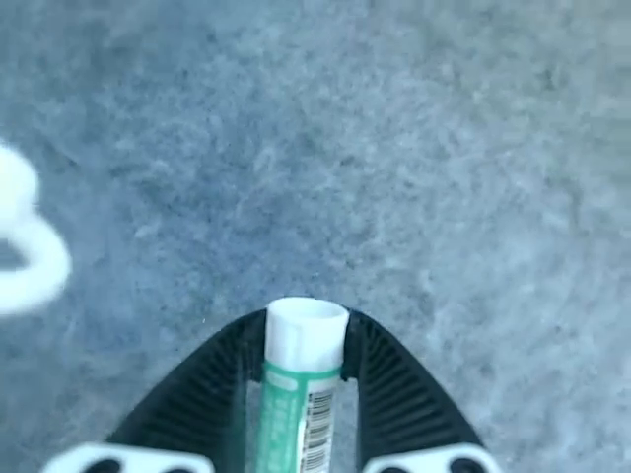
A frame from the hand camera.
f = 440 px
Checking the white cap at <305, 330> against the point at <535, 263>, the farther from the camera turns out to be the point at <535, 263>.
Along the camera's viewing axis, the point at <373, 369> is 4 inches out.
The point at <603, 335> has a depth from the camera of 6 inches.
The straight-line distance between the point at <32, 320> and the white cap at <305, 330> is 3 inches.
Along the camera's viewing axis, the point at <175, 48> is 5 inches out.
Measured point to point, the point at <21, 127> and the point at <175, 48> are 2 inches apart.
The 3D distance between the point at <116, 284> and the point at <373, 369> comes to 3 inches.
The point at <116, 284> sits 5 inches from the camera.
